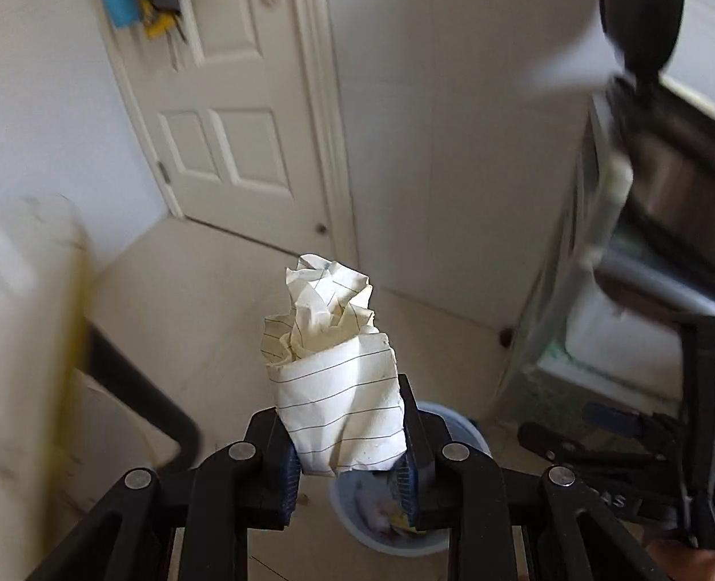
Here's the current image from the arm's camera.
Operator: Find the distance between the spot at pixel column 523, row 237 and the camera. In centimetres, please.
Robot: around 69.3 centimetres
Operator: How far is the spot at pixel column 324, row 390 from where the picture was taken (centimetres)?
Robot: around 8.3 centimetres
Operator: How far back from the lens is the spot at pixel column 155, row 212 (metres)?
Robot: around 1.337 metres
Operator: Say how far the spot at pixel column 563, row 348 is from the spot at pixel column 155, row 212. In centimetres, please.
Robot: around 152.3 centimetres
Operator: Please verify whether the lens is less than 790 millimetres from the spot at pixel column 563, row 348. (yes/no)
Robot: yes
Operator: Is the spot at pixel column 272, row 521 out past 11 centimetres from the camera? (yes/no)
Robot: no
